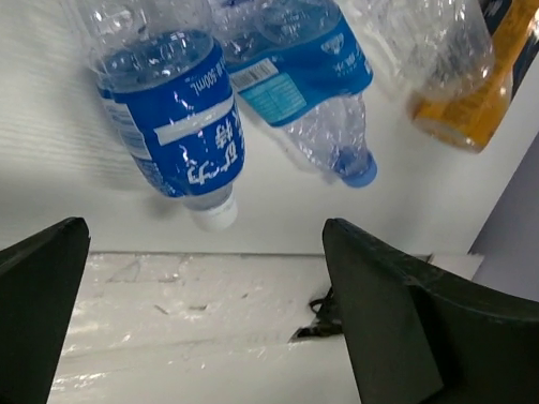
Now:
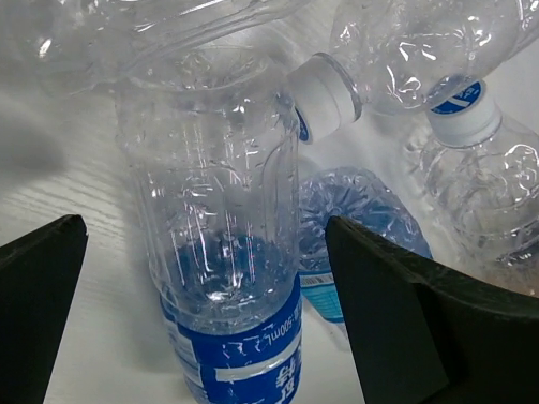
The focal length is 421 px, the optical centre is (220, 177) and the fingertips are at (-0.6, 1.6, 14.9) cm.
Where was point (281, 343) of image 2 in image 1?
[209, 97]
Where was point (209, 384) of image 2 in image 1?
[155, 153]
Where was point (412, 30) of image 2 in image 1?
out of view
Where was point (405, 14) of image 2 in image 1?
out of view
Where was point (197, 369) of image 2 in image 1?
[141, 139]
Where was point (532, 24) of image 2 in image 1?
out of view
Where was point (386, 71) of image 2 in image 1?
out of view
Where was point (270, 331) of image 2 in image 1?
[194, 80]
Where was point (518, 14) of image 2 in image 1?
out of view
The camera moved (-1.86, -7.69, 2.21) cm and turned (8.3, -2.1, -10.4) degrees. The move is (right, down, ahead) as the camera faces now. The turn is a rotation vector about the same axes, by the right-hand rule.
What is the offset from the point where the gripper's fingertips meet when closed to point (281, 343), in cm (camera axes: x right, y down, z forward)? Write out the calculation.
Same point in image 1: (209, 97)
Lens distortion: small
Without the rotation = (209, 97) rotated by (-8.3, 2.1, 10.4) degrees = (233, 159)
Shift in y = 159 − 343 = -184 px
Pixels from centre = 159 − 177 = -18 px
Depth = (focal length × move down − pixels from centre × move ahead) / shift = (421 × (-7.69) − (-18) × 2.21) / (-184) = (-3237.49 − (-39.78)) / (-184) = -3197.71 / (-184) = 17.4 cm
Right of the camera = (x − centre x) × depth / focal length = (281 − 220) × 17.4 / 421 = 2.5 cm
Down from the camera = (y − centre y) × depth / focal length = (343 − 177) × 17.4 / 421 = 6.9 cm
Offset = (right, down, depth) − fingertips = (2.5, 6.9, 17.4) − (-0.6, 1.6, 14.9) = (3.1, 5.3, 2.5) cm
Between the fingers? no
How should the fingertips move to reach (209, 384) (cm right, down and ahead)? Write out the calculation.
Same point in image 1: (155, 153)
Lens distortion: small
Without the rotation = (155, 153) rotated by (-8.3, 2.1, 10.4) degrees = (170, 204)
Shift in y = 204 − 384 = -180 px
Pixels from centre = 204 − 177 = 27 px
Depth = (focal length × move down − pixels from centre × move ahead) / shift = (421 × (-7.69) − 27 × 2.21) / (-180) = (-3237.49 − 59.67) / (-180) = -3297.16 / (-180) = 18.3 cm
Right of the camera = (x − centre x) × depth / focal length = (209 − 220) × 18.3 / 421 = -0.5 cm
Down from the camera = (y − centre y) × depth / focal length = (384 − 177) × 18.3 / 421 = 9.0 cm
Offset = (right, down, depth) − fingertips = (-0.5, 9.0, 18.3) − (-0.6, 1.6, 14.9) = (0.1, 7.4, 3.4) cm
Between the fingers? no
